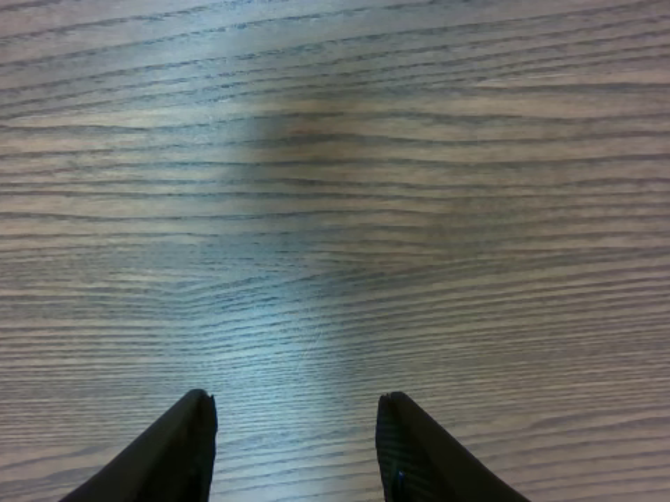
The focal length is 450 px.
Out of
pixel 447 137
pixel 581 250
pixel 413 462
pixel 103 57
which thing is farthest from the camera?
pixel 581 250

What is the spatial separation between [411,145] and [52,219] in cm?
14.7

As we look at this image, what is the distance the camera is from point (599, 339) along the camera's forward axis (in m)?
0.224

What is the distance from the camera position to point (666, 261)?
0.210 meters

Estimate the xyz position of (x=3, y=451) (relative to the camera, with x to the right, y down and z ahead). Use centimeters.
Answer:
(-17.2, 10.4, 21.9)

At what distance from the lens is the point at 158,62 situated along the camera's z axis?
0.510ft

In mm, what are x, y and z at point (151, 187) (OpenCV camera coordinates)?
(-73, -25, 173)

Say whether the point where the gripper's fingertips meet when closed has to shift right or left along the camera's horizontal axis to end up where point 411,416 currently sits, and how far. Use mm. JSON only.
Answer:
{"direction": "right", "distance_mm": 22}

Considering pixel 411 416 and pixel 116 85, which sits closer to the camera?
pixel 411 416

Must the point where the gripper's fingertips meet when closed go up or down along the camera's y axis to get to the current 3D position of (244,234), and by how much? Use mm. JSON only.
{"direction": "up", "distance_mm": 41}

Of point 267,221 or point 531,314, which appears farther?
point 531,314

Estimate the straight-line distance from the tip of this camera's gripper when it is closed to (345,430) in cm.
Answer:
15.0

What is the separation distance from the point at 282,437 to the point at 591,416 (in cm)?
15.9

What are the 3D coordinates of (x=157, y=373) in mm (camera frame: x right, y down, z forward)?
(-85, 58, 208)

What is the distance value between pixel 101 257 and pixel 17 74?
7.5cm

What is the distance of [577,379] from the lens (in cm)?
23.3

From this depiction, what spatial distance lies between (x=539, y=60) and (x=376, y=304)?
11.4 centimetres

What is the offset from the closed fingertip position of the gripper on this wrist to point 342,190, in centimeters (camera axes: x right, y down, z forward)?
(1.1, -5.9, 8.7)

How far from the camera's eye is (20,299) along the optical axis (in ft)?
0.612

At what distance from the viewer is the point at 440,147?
0.179m

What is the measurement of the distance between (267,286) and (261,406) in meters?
0.067

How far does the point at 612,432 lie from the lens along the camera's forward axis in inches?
9.82

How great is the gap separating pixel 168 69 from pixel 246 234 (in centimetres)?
6.9

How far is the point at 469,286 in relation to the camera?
0.206 metres

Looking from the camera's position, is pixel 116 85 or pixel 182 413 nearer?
pixel 182 413

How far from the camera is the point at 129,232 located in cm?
18.0

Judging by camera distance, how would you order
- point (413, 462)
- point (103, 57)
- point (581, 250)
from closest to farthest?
point (413, 462) < point (103, 57) < point (581, 250)
